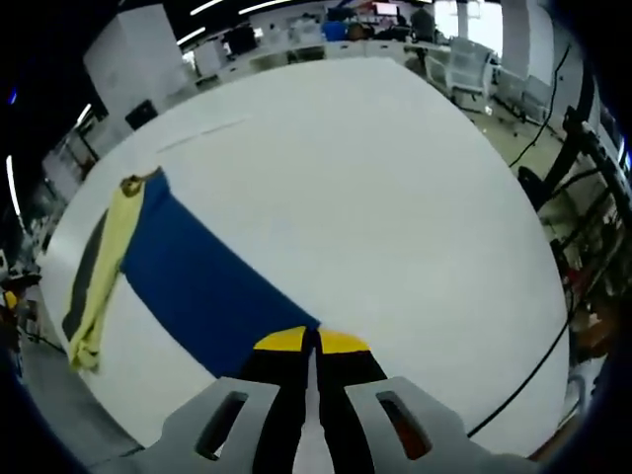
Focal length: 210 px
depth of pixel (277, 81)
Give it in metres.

0.533 m

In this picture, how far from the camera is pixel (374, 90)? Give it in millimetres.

365 mm

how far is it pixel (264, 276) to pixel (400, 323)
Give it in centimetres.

11.5 cm

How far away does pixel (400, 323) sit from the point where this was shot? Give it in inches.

5.2 in

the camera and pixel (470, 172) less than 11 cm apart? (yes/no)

no

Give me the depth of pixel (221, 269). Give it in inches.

7.1 in

